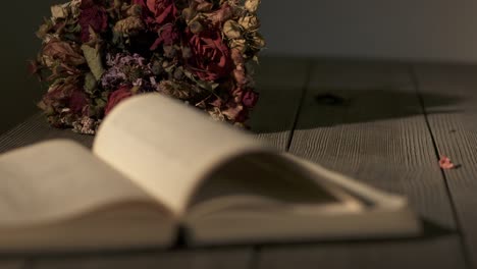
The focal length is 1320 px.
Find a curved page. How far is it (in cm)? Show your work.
Pixel: (166, 147)
Edges: (97, 137), (264, 149)
Size in pixels = √((264 − 97)² + (149 − 137)²) = 167 px
Physical size ≈ 11.0 cm
Distance = focal length × physical size ÷ size in pixels = 1320 × 11.0 ÷ 167 = 86.9 cm
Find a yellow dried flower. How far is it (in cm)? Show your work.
Pixel: (129, 25)
Edges: (114, 28), (143, 23)
Size in pixels = √((143 − 114)² + (28 − 23)²) = 29 px
Physical size ≈ 2.4 cm
Distance = focal length × physical size ÷ size in pixels = 1320 × 2.4 ÷ 29 = 109.2 cm
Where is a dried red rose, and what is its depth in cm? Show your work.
Pixel: (209, 55)
Edges: (200, 33), (217, 78)
Size in pixels = √((217 − 200)² + (78 − 33)²) = 48 px
Physical size ≈ 4.2 cm
Distance = focal length × physical size ÷ size in pixels = 1320 × 4.2 ÷ 48 = 115.5 cm
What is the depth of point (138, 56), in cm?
114.1
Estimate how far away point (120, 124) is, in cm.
93.2
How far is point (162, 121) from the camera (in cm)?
90.0
